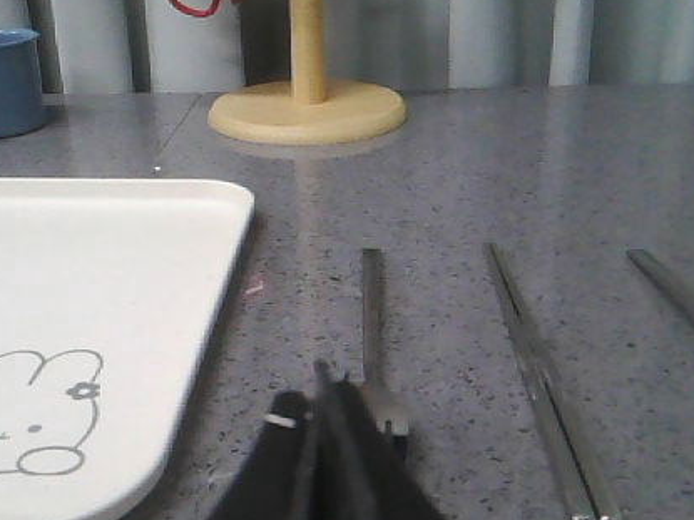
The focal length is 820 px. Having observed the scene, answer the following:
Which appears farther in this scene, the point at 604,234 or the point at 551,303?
the point at 604,234

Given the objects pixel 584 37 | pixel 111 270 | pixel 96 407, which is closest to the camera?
pixel 96 407

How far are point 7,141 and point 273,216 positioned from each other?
251 mm

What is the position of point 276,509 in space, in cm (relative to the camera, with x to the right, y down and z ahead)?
(-0.7, 2.5, 8.3)

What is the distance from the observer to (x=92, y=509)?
220 millimetres

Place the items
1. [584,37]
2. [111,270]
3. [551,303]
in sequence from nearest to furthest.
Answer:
[551,303] → [111,270] → [584,37]

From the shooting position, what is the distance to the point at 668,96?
661mm

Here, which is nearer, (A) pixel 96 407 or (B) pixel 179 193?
(A) pixel 96 407

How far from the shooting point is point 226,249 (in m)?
0.396

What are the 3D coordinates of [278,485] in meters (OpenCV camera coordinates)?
(-0.007, 0.023, 0.087)

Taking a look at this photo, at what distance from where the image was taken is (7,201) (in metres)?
0.456

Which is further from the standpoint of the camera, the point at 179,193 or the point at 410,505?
the point at 179,193

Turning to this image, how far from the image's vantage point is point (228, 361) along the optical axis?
31.1cm

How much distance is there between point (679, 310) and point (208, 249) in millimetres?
210

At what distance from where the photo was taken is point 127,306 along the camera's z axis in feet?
1.138

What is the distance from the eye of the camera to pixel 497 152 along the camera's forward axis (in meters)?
0.538

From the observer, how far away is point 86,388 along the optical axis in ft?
0.956

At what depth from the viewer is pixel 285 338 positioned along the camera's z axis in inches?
12.84

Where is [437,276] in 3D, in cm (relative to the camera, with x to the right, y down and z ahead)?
(4.1, 0.7, 37.4)

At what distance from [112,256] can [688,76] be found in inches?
20.34

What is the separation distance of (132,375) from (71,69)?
18.58 inches

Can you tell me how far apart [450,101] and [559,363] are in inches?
15.28

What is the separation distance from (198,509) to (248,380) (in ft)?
0.217
